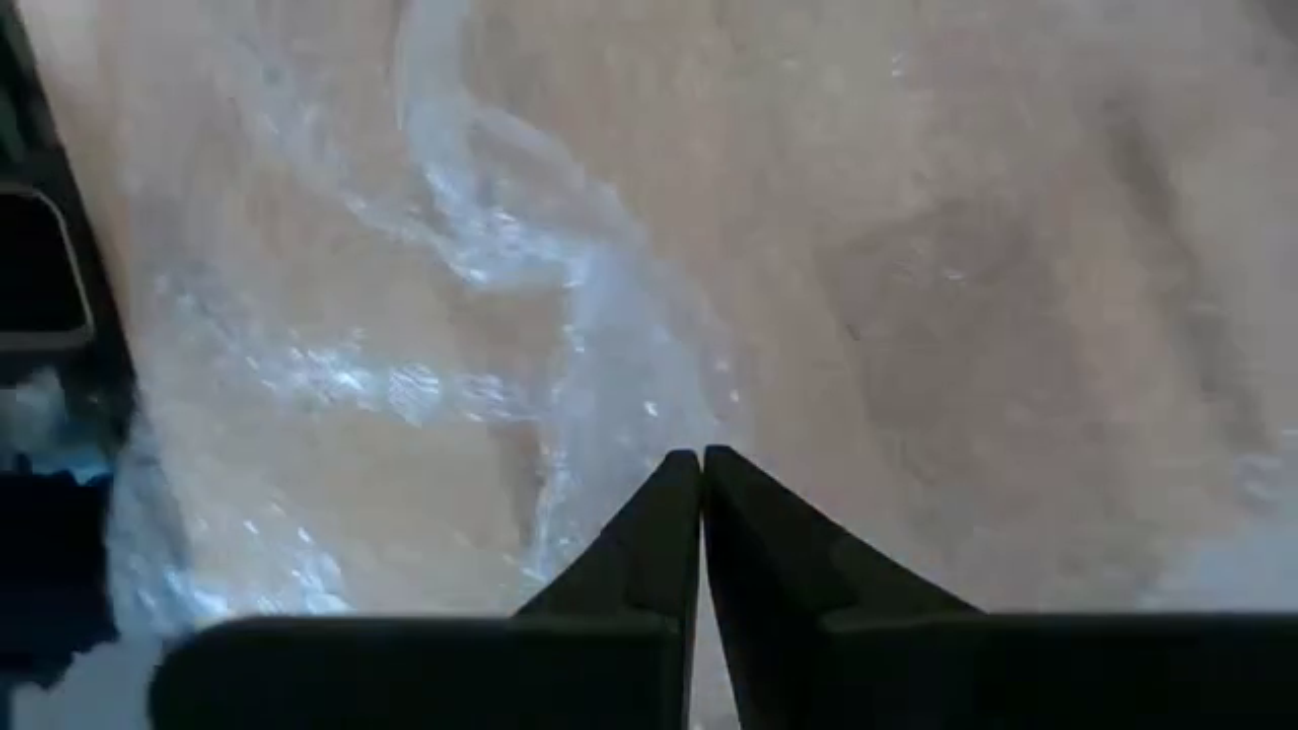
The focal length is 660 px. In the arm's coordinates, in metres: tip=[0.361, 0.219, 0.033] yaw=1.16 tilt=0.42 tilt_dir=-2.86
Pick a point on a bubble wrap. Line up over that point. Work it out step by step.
Bubble wrap: at (510, 305)
Going straight down, the gripper lands at: (738, 447)
Gap right in the picture: about -0.053 m
Gap up in the picture: about 0.031 m
Picture right, in the arm's axes = (cos(yaw), sin(yaw)) = (cos(1.16), sin(1.16)) = (0.399, 0.917)
Picture up, in the arm's axes = (-sin(yaw), cos(yaw)) = (-0.917, 0.399)
Move = gap right * picture right + gap up * picture up = -0.053 * (0.399, 0.917) + 0.031 * (-0.917, 0.399) = (-0.050, -0.036) m
New position = tip + move = (0.361, 0.219) + (-0.050, -0.036) = (0.311, 0.183) m
Distance to move = sqrt((-0.050)^2 + (-0.036)^2) = 0.062 m
Lined up already (within 0.02 m)? 0.062 >= 0.02, so no
